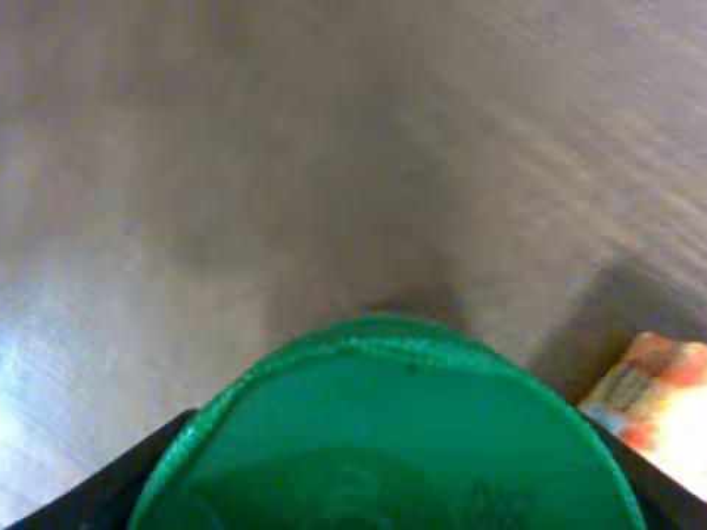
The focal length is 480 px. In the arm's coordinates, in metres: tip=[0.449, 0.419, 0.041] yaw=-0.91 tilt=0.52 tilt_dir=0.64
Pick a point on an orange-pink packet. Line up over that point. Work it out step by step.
Orange-pink packet: pixel (703, 420)
Going straight down, the gripper lands at: (371, 438)
Offset right in the image ≈ 0.080 m
Offset up in the image ≈ 0.000 m
Image right, in the arm's axes = (cos(yaw), sin(yaw)) = (cos(-0.91), sin(-0.91)) = (0.614, -0.790)
Image up, in the arm's axes = (-sin(yaw), cos(yaw)) = (0.790, 0.614)
Move = offset right × image right + offset up × image up = 0.080 × (0.614, -0.790) + 0.000 × (0.790, 0.614) = (0.049, -0.063) m
Target = tip + move = (0.449, 0.419) + (0.049, -0.063) = (0.498, 0.356) m
Length of the move = √(0.049² + (-0.063)²) = 0.080 m
Lined up to begin with (within 0.02 m)? 0.080 ≥ 0.02, so no
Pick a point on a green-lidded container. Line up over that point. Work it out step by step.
Green-lidded container: pixel (385, 433)
Going straight down, the gripper lands at: (371, 438)
Offset right in the image ≈ 0.002 m
Offset up in the image ≈ 0.010 m
Image right, in the arm's axes = (cos(yaw), sin(yaw)) = (cos(-0.91), sin(-0.91)) = (0.614, -0.790)
Image up, in the arm's axes = (-sin(yaw), cos(yaw)) = (0.790, 0.614)
Move = offset right × image right + offset up × image up = 0.002 × (0.614, -0.790) + 0.010 × (0.790, 0.614) = (0.009, 0.005) m
Target = tip + move = (0.449, 0.419) + (0.009, 0.005) = (0.458, 0.424) m
Length of the move = √(0.009² + 0.005²) = 0.010 m
Lined up to begin with (within 0.02 m)? 0.010 < 0.02, so yes
